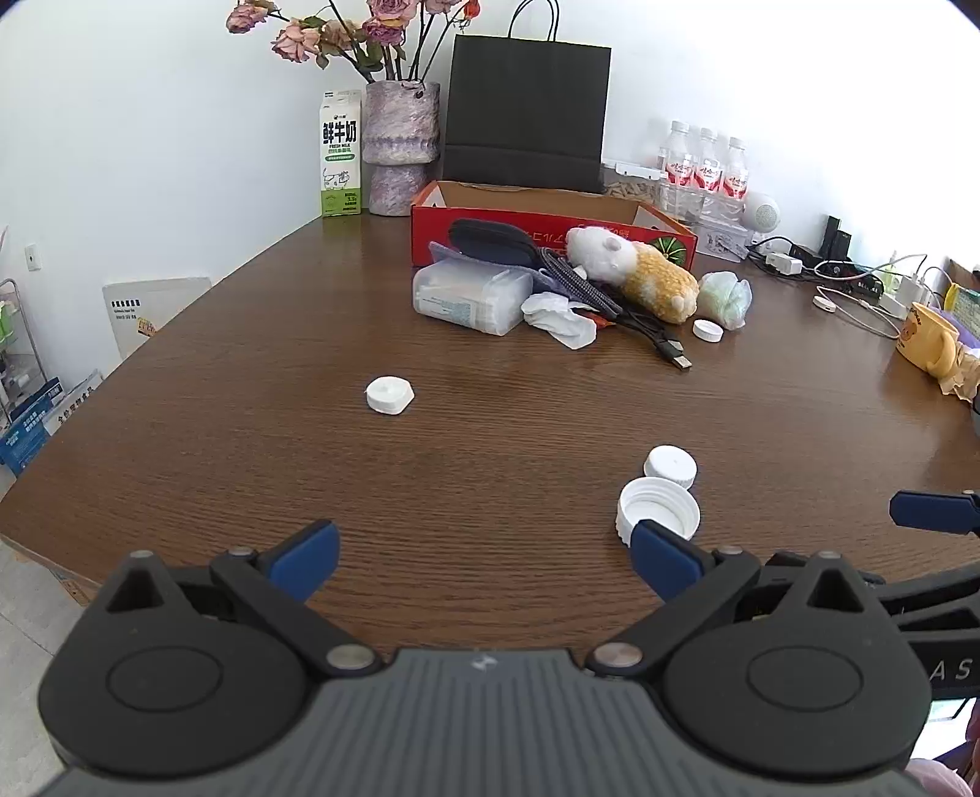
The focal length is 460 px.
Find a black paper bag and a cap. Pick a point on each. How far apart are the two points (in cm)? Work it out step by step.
Black paper bag: pixel (525, 117), depth ≈ 61.8 cm
Cap: pixel (389, 394), depth ≈ 27.6 cm
Gap across the image ≈ 47.2 cm
Depth gap = 61.8 - 27.6 = 34.2 cm
Straight-line distance = √(gap across the image² + depth gap²) = √(47.2² + 34.2²) = 58.3 cm
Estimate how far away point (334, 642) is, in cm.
6.2
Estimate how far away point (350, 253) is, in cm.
54.0
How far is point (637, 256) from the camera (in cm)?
40.1
